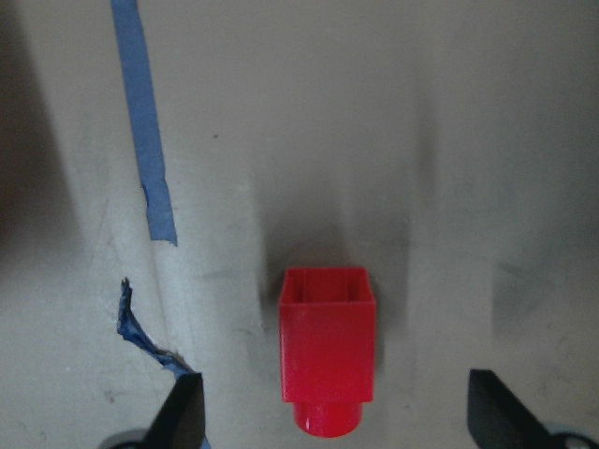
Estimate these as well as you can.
### Which of the surface at (491, 255) or the surface at (300, 337) is the shorter distance from the camera?
The surface at (300, 337)

### Camera-to-surface at (572, 132) range (centimetres)?
Roughly 14.7 centimeters

### Checking: how far is the surface at (413, 124) from my camera right now (centimetres)?
Roughly 14.9 centimeters

### Measure the surface at (413, 124) to the surface at (300, 337), straight line. [centimetres]
Roughly 8.0 centimeters

